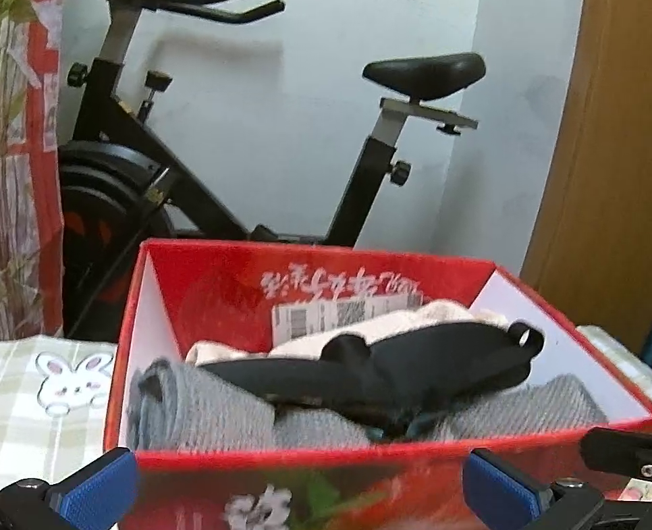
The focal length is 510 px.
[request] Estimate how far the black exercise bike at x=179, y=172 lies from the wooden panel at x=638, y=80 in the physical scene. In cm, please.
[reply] 87.3 centimeters
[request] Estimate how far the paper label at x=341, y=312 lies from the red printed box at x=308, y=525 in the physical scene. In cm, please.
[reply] 23.2 centimeters
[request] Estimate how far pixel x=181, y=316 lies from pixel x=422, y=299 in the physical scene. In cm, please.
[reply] 20.2 centimeters
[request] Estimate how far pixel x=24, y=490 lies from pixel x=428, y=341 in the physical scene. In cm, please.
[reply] 26.5 centimeters
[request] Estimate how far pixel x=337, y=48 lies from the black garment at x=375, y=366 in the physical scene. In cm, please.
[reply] 109.4 centimeters
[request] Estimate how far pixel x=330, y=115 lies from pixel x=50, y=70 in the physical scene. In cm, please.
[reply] 70.1 centimeters
